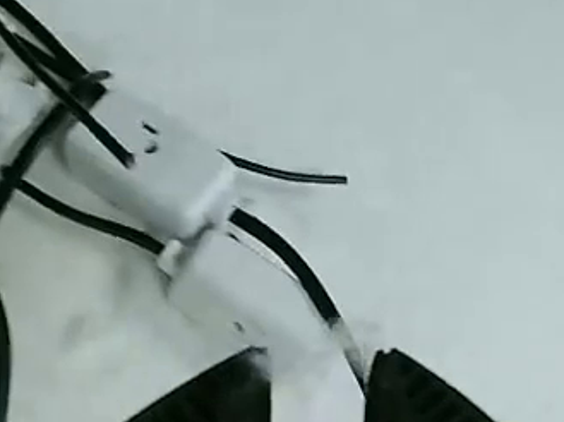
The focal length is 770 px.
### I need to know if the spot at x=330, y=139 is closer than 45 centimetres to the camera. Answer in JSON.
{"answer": true}

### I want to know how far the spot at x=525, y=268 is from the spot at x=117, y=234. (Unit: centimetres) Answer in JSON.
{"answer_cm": 17.4}

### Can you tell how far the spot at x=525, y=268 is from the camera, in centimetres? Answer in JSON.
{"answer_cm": 32.5}

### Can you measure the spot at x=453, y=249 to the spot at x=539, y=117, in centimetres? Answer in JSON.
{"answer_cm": 9.7}

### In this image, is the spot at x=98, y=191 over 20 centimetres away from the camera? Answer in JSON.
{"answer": true}

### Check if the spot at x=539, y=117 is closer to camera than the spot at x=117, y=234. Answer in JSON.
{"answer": false}

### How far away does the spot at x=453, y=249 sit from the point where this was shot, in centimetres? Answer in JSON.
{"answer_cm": 31.2}

